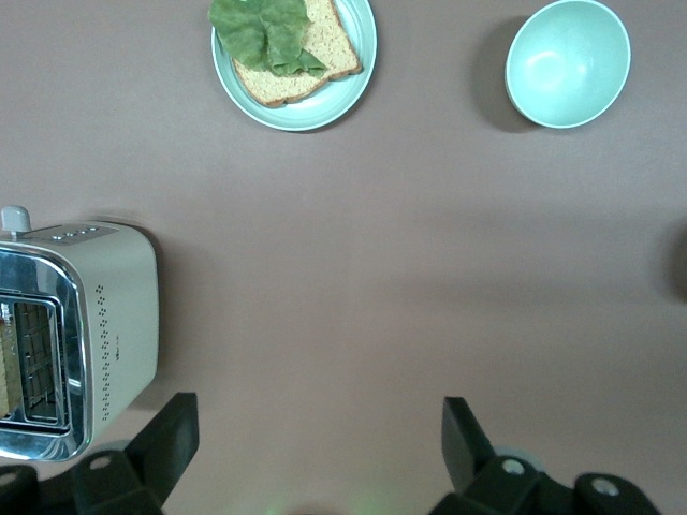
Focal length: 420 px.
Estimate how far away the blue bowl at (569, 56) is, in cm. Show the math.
True span ≈ 13.2 cm
Edge pixels: (507, 64), (629, 64)
Span in the image = 629 - 507 = 122 px
Distance from the camera = focal length · true span / span in the image = 420 · 13.2 / 122 = 45.4 cm
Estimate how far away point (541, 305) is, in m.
0.581
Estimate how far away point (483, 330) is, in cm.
59.3
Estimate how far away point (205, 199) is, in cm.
57.1
